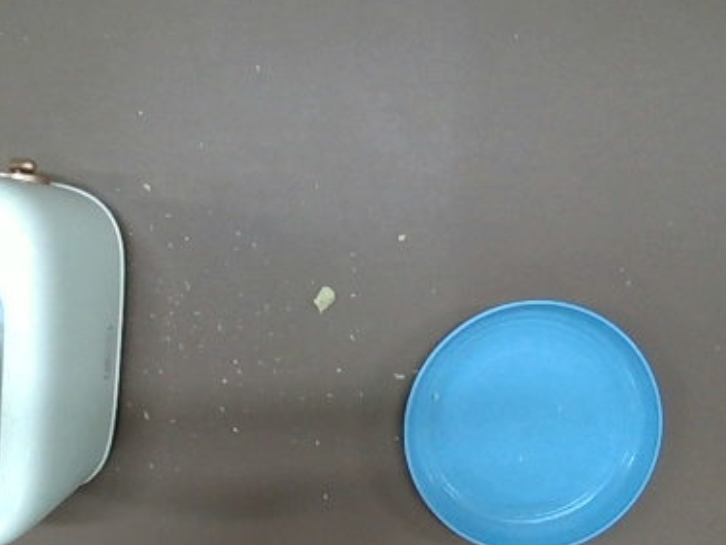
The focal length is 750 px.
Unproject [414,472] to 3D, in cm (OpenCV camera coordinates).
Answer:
(3.9, 15.2, 55.7)

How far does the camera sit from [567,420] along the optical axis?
58.0 cm

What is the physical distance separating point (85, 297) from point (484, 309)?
29.1 cm

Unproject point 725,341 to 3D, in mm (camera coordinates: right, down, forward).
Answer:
(284, 55, 588)

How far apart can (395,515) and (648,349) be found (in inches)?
9.35

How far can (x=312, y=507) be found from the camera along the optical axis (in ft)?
1.900

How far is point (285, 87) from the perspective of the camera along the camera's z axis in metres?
0.566

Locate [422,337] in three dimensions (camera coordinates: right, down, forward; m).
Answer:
(0.046, 0.051, 0.578)

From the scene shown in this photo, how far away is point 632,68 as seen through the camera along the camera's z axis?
0.578 meters

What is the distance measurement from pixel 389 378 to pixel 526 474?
13.3 centimetres

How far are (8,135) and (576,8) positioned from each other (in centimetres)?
43.4

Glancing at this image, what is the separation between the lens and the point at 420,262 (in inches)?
22.67

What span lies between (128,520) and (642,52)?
0.535m

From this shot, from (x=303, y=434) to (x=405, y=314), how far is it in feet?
0.403

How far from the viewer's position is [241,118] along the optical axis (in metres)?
0.566

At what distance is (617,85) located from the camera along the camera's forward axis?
22.74 inches

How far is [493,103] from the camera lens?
1.883 feet

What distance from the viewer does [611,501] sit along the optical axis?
0.573 meters
